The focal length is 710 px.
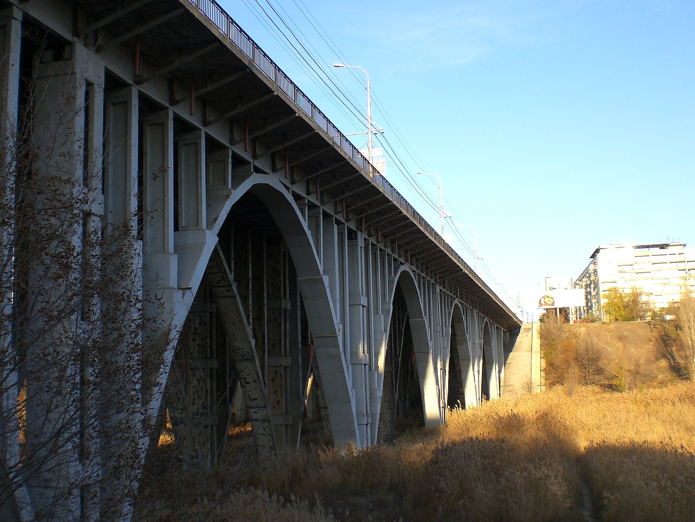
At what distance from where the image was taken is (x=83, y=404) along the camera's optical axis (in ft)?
21.6

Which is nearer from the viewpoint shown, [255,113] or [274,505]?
[274,505]

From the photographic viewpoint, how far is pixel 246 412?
45004mm

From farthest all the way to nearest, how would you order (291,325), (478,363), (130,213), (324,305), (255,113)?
1. (478,363)
2. (291,325)
3. (324,305)
4. (255,113)
5. (130,213)

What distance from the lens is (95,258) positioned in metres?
7.26

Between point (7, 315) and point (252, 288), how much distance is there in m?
15.3

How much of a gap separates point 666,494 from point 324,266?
34.9 feet

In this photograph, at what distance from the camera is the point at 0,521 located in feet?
23.1

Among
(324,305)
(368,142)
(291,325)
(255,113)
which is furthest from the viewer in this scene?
(368,142)

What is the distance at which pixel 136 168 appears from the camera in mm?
10363

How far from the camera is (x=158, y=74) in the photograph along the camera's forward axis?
439 inches

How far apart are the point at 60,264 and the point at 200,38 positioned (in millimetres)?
6093

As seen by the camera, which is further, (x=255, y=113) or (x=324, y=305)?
(x=324, y=305)

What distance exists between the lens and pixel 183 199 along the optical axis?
1257 centimetres

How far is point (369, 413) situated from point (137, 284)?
44.3ft

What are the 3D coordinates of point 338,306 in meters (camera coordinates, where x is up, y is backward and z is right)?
(-1.29, -20.07, -0.25)

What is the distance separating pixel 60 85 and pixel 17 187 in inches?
108

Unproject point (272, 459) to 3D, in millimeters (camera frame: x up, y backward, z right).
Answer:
(-4633, -16542, -1745)

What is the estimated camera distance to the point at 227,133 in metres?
14.1

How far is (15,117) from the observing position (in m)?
8.08

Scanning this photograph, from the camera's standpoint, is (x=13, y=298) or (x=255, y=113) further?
(x=255, y=113)

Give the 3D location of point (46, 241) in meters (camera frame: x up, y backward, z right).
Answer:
(0.17, -6.36, -2.72)

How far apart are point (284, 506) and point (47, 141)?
8635mm
